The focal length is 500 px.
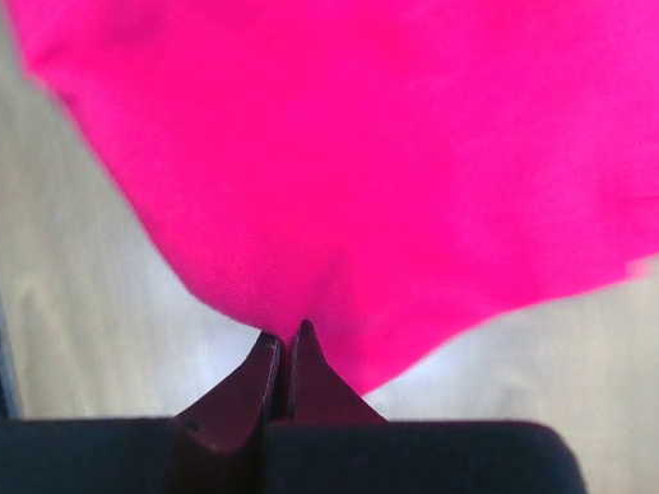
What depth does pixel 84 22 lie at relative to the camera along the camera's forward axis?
0.724ft

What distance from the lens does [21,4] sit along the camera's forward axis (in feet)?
0.716

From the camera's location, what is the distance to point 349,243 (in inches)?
9.37

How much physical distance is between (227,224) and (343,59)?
3.64 inches

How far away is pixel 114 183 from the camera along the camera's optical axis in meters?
0.236

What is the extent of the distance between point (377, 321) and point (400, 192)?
6.3cm

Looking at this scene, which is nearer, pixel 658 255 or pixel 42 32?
pixel 42 32

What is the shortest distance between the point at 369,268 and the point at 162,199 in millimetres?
104

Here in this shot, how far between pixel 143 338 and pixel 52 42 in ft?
0.474

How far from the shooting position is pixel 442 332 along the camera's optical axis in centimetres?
24.6

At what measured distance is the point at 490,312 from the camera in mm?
244

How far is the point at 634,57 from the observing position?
223 millimetres

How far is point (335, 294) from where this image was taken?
24.3 centimetres

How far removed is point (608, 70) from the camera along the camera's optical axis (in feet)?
0.732

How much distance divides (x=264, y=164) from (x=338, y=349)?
9.6 cm

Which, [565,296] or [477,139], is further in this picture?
[565,296]

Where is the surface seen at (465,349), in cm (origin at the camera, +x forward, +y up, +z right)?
(25.5, -5.2, 6.9)

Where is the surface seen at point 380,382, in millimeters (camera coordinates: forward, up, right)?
(254, -69, 26)

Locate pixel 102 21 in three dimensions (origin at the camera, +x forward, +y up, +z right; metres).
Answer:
(0.221, 0.101, -0.101)

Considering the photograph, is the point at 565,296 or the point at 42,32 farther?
the point at 565,296

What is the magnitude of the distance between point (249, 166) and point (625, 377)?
218mm
